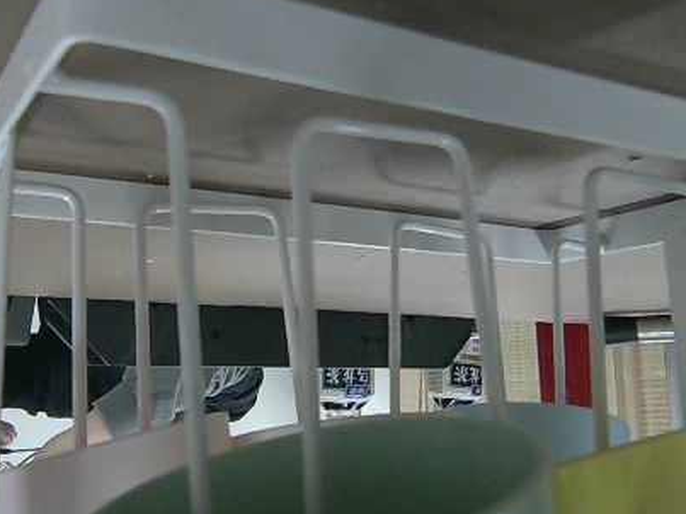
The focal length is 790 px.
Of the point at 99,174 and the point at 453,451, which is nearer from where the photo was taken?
the point at 453,451

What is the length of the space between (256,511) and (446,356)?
591mm

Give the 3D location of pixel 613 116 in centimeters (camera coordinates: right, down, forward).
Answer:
(5.7, -3.0, 16.8)

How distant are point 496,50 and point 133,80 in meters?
0.073

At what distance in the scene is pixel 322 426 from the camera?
17.0cm

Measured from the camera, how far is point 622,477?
15.5cm

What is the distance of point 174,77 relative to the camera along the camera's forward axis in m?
0.160

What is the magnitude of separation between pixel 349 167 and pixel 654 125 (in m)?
0.088

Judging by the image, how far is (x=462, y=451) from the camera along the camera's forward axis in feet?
0.524

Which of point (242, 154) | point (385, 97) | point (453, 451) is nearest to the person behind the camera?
point (385, 97)

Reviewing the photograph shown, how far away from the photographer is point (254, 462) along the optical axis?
0.163 meters

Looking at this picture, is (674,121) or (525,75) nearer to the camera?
(525,75)

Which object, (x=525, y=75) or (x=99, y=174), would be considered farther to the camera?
(x=99, y=174)

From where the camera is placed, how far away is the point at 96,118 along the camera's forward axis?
0.188 m

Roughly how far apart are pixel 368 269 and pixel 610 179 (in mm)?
193

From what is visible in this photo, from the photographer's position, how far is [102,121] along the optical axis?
18.9cm

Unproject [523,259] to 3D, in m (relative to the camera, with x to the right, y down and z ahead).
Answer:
(0.072, 0.001, 0.321)

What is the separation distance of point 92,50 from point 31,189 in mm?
74

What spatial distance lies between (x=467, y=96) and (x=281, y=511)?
0.300ft

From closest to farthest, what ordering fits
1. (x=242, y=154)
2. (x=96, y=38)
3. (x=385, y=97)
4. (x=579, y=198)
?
(x=96, y=38)
(x=385, y=97)
(x=242, y=154)
(x=579, y=198)

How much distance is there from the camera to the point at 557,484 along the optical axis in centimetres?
14.6

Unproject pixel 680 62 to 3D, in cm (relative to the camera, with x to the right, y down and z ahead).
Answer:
(6.8, -3.9, 16.2)

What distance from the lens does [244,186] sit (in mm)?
254
